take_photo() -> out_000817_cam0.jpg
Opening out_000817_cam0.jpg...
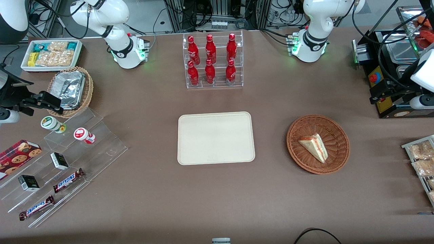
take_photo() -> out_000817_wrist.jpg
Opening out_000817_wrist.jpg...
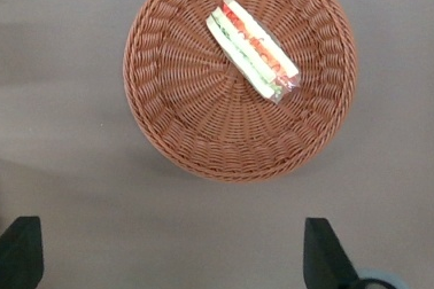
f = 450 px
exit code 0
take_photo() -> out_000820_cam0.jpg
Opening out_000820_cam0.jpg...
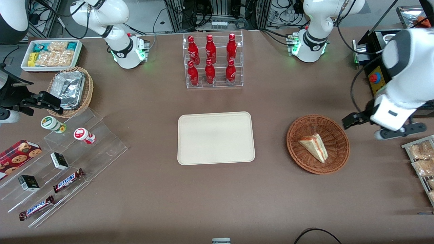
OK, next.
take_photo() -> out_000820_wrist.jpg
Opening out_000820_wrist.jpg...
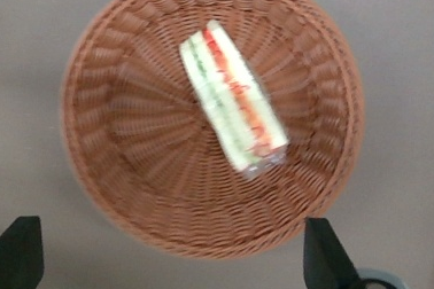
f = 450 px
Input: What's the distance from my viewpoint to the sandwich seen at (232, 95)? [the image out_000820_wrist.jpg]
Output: That's 0.383 metres.
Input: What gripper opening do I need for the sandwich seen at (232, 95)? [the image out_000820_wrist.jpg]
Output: My estimate is 0.052 metres.
